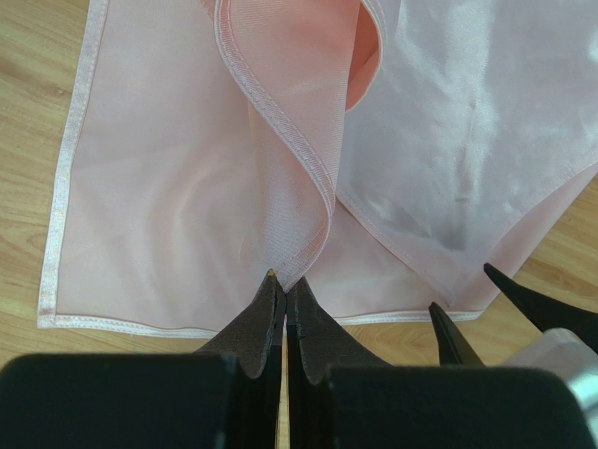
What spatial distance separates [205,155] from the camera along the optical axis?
237mm

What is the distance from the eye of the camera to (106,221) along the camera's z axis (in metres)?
0.234

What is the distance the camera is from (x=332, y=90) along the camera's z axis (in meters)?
0.132

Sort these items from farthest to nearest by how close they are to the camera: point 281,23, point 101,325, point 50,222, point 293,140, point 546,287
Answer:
point 546,287, point 101,325, point 50,222, point 293,140, point 281,23

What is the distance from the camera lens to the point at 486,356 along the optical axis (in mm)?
351

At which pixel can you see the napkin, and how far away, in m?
(165, 188), 0.237 m

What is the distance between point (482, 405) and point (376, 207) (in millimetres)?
251

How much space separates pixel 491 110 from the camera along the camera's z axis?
27.8 cm

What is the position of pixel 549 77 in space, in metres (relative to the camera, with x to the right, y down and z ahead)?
(0.172, -0.101, 0.280)

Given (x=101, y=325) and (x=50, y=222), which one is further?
(x=101, y=325)

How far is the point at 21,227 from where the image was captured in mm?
222

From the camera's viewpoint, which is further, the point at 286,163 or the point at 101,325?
the point at 101,325

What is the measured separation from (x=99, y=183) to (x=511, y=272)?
0.309 m

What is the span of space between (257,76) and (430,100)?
0.170m

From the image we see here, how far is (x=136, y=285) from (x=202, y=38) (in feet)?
0.496

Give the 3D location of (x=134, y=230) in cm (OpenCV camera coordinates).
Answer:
(-9.9, 0.4, 24.0)

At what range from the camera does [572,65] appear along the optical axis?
281 millimetres

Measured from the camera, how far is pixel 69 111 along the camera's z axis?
0.694 feet
